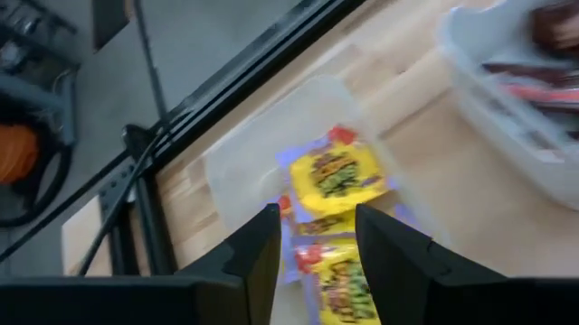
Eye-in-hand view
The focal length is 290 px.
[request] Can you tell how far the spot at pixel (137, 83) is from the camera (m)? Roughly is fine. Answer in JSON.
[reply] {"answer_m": 2.1}
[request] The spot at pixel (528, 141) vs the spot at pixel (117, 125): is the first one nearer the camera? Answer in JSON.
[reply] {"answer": true}
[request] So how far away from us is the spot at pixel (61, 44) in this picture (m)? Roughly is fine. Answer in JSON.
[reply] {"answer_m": 2.9}
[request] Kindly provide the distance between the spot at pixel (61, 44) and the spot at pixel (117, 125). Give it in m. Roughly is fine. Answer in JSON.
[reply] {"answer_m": 1.7}
